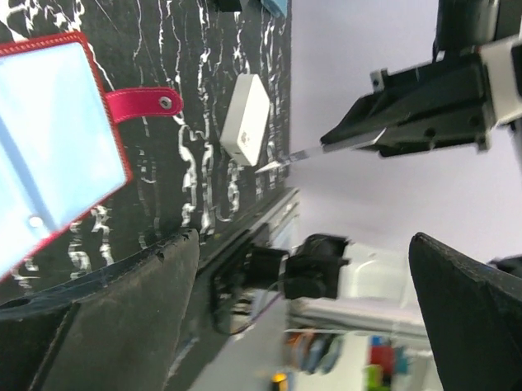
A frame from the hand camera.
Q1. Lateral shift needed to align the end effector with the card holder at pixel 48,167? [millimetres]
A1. 144 mm left

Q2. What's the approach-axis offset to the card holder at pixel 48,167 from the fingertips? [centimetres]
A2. 5.8 cm

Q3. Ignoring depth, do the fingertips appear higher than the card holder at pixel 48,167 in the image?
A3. no

